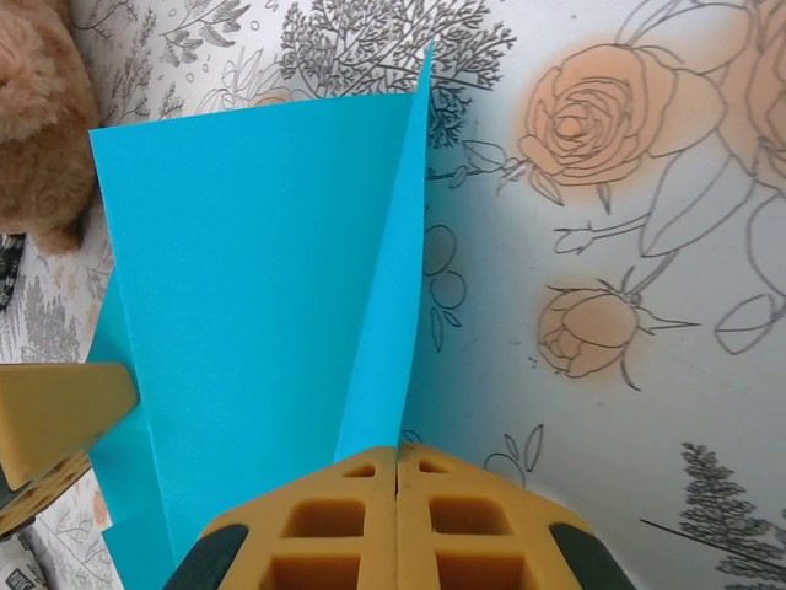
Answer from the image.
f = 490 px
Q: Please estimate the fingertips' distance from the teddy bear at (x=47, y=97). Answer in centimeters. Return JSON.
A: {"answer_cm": 21.8}
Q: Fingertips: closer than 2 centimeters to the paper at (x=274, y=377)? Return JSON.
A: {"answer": false}
